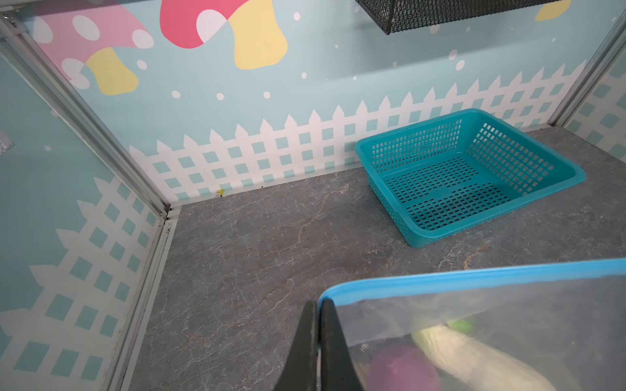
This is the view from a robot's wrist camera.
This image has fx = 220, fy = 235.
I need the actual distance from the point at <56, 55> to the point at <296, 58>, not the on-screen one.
about 16.0 inches
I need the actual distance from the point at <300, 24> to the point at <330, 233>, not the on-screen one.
about 15.3 inches
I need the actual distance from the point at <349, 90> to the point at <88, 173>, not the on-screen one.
about 22.2 inches
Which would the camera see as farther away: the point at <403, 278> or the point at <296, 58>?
the point at <296, 58>
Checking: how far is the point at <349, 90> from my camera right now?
about 20.0 inches
